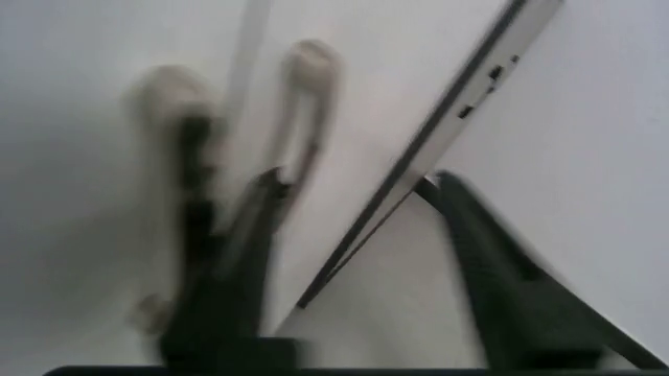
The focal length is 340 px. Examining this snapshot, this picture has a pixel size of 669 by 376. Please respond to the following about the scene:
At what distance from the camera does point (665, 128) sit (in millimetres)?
720
